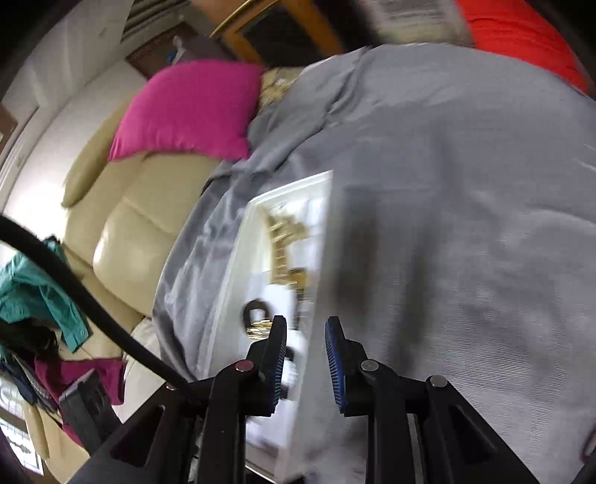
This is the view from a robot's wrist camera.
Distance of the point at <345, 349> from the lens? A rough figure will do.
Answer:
approx. 9 centimetres
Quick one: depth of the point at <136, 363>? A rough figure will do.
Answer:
approx. 42 centimetres
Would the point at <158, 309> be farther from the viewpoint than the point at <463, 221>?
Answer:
yes
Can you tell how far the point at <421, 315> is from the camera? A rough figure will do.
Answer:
approx. 17 centimetres
